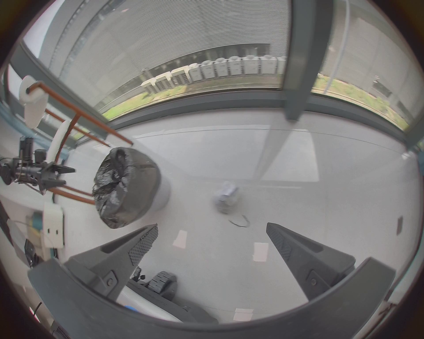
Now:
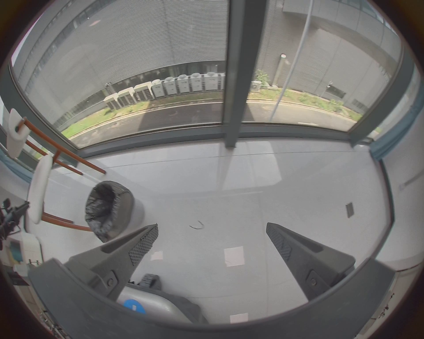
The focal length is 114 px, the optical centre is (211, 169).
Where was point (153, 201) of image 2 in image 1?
[184, 181]
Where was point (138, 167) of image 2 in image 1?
[169, 138]
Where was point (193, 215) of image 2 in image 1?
[237, 206]
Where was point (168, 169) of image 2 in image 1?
[208, 141]
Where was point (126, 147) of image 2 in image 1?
[158, 115]
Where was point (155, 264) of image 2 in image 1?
[175, 261]
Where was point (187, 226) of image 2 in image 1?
[226, 221]
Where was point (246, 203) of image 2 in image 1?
[311, 198]
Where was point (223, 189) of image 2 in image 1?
[282, 175]
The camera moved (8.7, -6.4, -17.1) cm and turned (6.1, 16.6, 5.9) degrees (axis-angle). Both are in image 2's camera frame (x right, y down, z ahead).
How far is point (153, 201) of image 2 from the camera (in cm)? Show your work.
In image 1: (184, 181)
Lens distortion: too large to triangulate
Estimated depth ≈ 59.5 cm
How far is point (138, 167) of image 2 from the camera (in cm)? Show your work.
In image 1: (169, 138)
Lens distortion: too large to triangulate
Estimated depth ≈ 67.8 cm
